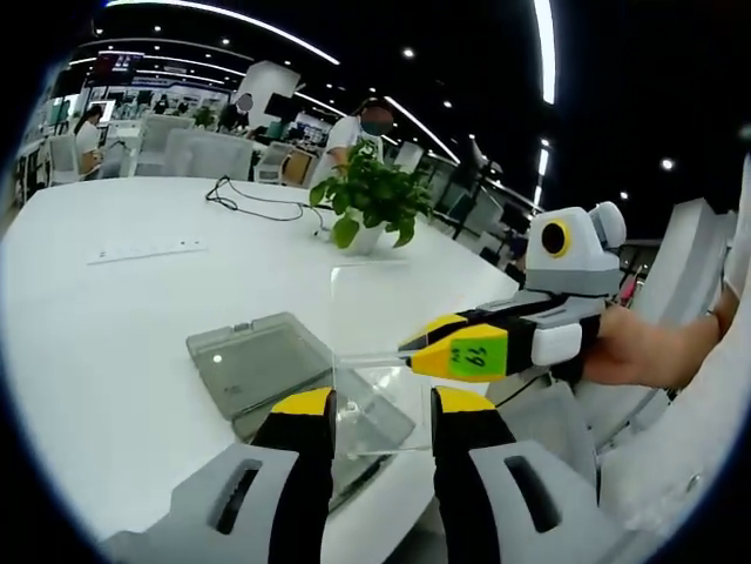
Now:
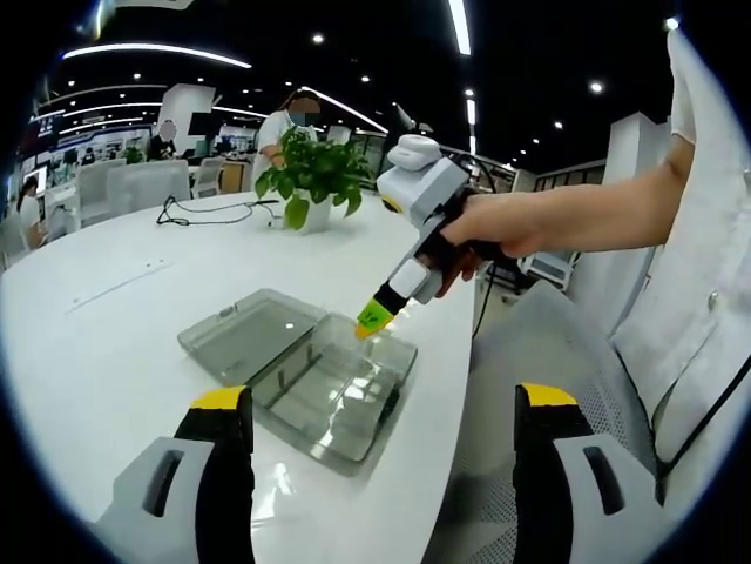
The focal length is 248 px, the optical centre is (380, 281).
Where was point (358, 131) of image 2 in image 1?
[430, 153]
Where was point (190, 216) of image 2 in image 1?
[240, 201]
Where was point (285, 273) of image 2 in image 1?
[315, 295]
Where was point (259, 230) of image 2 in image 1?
[304, 237]
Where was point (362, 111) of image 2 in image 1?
[438, 134]
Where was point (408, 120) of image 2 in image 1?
[480, 156]
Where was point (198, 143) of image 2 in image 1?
[272, 124]
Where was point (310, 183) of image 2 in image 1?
[365, 206]
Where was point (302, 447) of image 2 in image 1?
hidden
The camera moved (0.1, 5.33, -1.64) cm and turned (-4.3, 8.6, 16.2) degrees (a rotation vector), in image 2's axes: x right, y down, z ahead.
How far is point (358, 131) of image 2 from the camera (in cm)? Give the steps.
In image 1: (430, 153)
Lens distortion: too large to triangulate
Estimated depth ≈ 486.8 cm
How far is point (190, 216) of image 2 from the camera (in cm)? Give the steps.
In image 1: (240, 201)
Lens distortion: too large to triangulate
Estimated depth ≈ 64.4 cm
